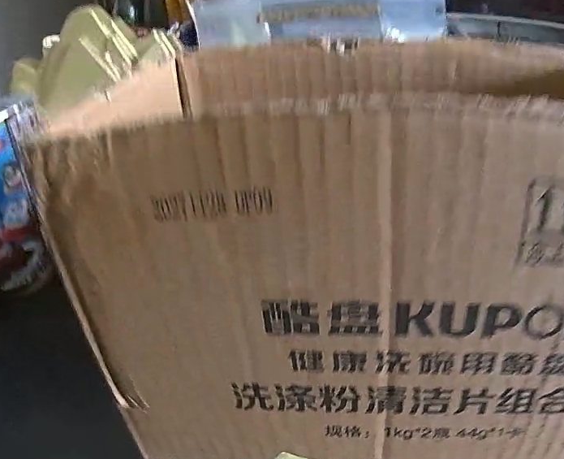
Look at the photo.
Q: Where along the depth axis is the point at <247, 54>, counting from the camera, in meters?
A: 0.248 m
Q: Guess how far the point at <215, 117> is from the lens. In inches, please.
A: 4.5 in
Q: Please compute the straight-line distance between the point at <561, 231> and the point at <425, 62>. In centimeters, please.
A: 14.8 cm
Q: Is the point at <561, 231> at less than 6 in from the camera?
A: yes
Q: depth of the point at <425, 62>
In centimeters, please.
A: 23.6 cm
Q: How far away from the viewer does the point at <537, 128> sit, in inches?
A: 4.1 in
